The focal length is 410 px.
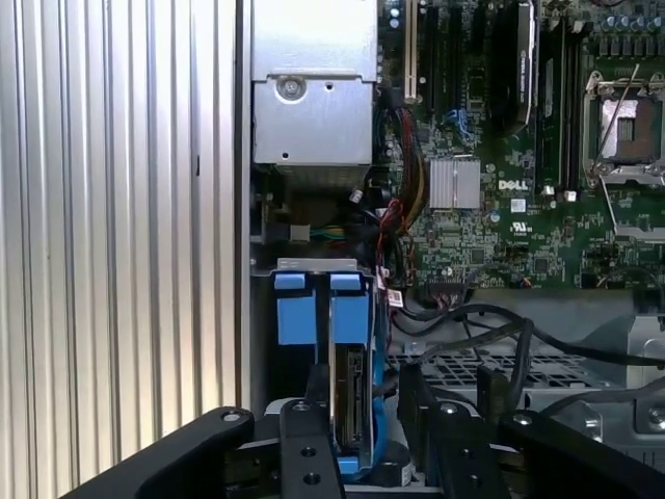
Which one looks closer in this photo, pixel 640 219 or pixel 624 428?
pixel 624 428

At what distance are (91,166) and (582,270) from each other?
0.457m

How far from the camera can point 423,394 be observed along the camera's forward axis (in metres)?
0.127

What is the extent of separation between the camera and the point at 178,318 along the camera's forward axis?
1.256ft

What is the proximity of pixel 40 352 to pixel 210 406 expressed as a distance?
0.543ft

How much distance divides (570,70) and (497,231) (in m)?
0.152

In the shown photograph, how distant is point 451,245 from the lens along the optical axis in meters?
0.364

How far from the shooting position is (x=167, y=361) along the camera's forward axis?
1.254ft

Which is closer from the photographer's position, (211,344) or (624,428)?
(624,428)

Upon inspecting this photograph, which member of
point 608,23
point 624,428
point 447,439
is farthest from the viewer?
point 608,23

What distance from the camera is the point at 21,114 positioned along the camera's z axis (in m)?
0.371

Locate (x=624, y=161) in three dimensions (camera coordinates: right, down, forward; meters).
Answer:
(0.261, -0.083, 0.362)

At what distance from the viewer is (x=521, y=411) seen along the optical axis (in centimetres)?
11.5

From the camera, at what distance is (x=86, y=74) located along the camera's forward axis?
1.216ft

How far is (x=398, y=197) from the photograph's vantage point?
1.001ft

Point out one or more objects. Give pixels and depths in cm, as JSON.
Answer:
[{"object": "disk", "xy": [353, 402], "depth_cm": 23.7}]

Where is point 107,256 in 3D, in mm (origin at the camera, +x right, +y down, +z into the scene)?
(-207, 1, 377)

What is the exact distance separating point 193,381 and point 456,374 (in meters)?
0.236
